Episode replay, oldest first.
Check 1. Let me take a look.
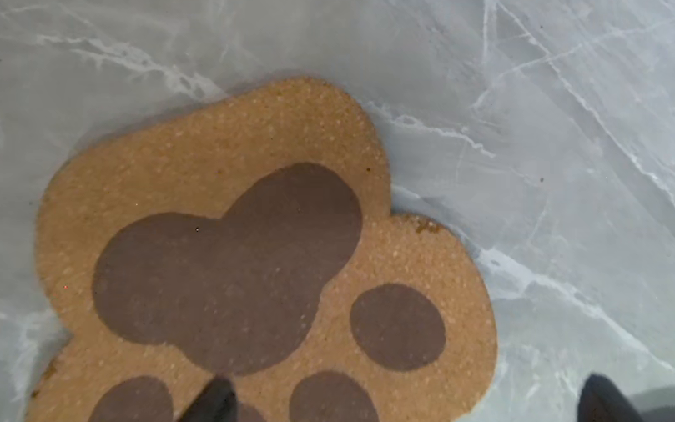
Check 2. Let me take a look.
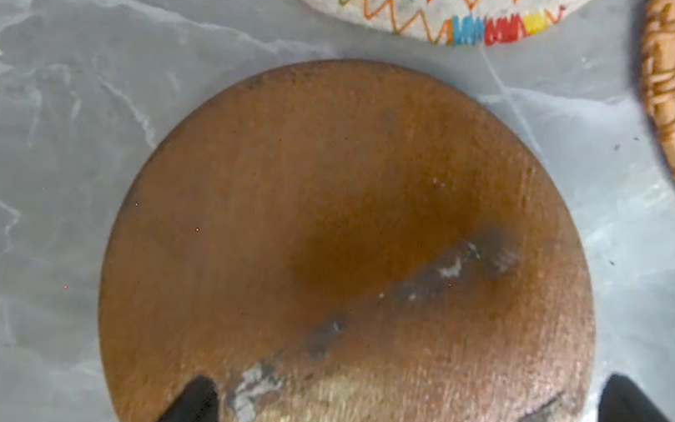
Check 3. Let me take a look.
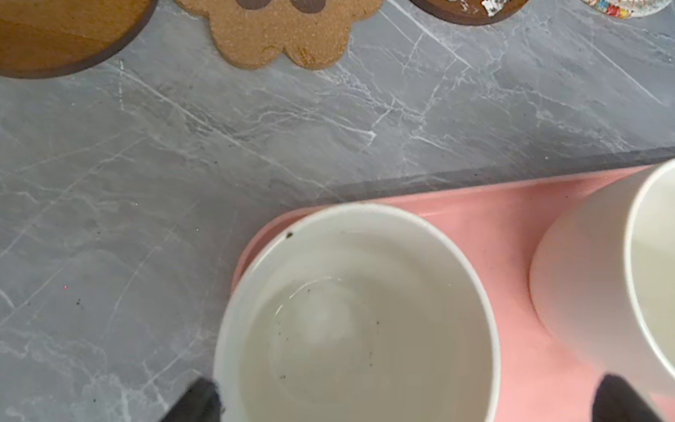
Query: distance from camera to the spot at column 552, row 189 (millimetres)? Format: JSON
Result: {"result_mm": 295}
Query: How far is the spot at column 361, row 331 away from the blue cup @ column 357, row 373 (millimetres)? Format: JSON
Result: {"result_mm": 16}
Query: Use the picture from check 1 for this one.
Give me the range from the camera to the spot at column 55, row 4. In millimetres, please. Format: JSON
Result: {"result_mm": 154}
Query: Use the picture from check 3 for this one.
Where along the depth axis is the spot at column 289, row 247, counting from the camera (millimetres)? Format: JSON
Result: {"result_mm": 183}
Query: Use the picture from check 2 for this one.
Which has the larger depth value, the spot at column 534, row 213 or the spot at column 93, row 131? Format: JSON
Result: {"result": "spot at column 93, row 131"}
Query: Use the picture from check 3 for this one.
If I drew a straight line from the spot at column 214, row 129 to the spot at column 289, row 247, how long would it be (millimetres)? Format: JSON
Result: {"result_mm": 121}
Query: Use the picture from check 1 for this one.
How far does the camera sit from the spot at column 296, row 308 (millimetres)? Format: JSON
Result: {"result_mm": 153}
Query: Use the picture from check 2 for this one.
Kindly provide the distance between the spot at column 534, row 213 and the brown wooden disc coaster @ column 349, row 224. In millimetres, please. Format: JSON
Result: {"result_mm": 39}
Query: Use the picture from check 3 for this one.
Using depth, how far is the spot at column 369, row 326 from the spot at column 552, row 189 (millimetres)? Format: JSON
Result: {"result_mm": 118}
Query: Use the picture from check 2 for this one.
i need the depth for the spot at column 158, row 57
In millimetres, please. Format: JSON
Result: {"result_mm": 135}
